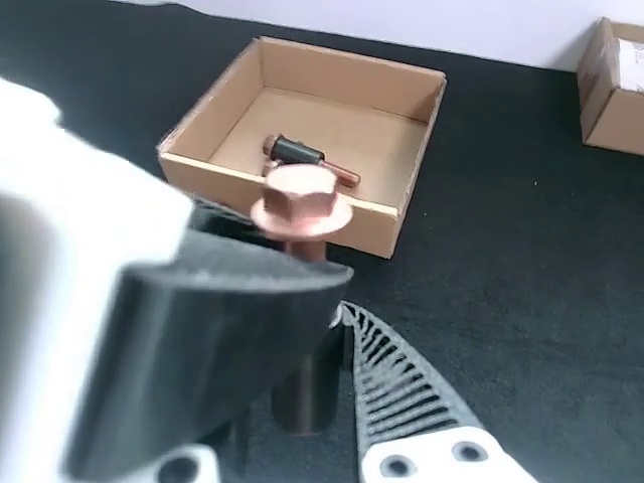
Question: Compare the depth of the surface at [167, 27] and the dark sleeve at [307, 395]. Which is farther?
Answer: The surface at [167, 27].

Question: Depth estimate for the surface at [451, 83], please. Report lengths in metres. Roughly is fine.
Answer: Looks like 0.42 m.

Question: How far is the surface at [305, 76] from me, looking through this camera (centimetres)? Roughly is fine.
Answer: Roughly 39 cm from the viewpoint.

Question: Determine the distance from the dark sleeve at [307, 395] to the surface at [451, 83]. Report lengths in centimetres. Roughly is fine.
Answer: roughly 38 cm

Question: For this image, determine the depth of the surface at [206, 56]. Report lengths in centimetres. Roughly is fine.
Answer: 44 cm.

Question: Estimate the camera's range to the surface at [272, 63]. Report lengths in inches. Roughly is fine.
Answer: Somewhere near 15 in.

